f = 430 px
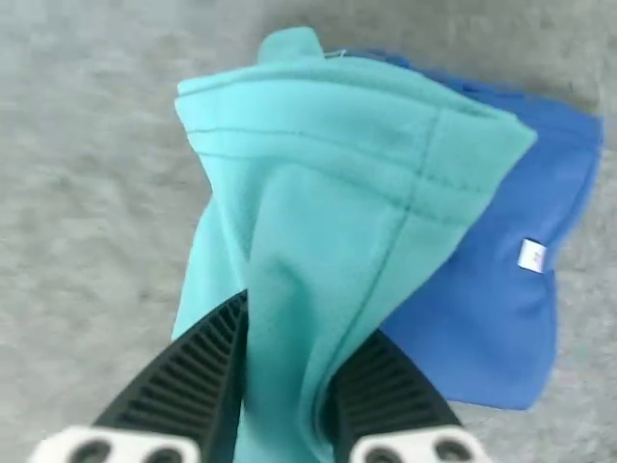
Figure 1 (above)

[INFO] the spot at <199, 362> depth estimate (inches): 4
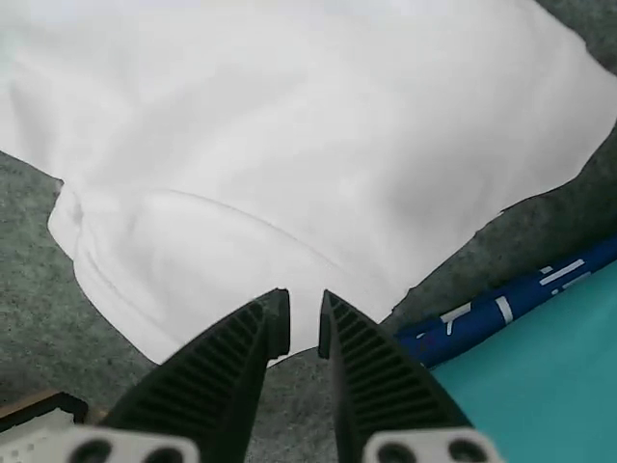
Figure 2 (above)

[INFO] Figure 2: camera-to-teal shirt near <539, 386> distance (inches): 7
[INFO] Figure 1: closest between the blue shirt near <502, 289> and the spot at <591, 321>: blue shirt near <502, 289>
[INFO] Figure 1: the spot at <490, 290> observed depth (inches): 9
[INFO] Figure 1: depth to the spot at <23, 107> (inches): 9
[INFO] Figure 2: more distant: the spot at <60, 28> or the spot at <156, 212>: spot at <156, 212>
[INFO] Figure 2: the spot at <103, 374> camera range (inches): 9
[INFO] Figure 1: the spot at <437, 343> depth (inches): 9
